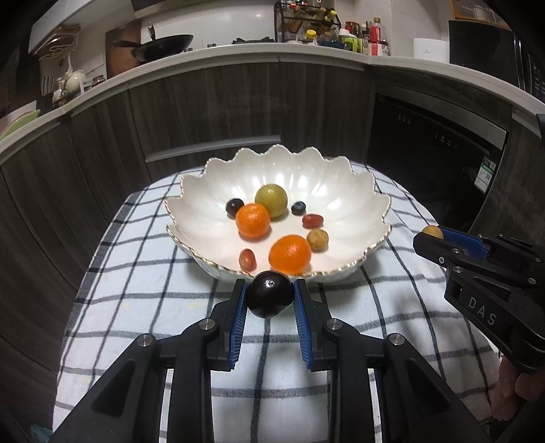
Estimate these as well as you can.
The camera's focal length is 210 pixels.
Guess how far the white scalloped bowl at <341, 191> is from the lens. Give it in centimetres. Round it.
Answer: 31 cm
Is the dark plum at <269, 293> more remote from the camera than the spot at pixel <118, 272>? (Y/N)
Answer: N
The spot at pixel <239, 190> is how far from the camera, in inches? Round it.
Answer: 13 in
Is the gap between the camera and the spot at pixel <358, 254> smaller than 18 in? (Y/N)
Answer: Y
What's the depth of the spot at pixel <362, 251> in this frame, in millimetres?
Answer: 195 mm
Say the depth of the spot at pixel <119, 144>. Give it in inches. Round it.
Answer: 26 in
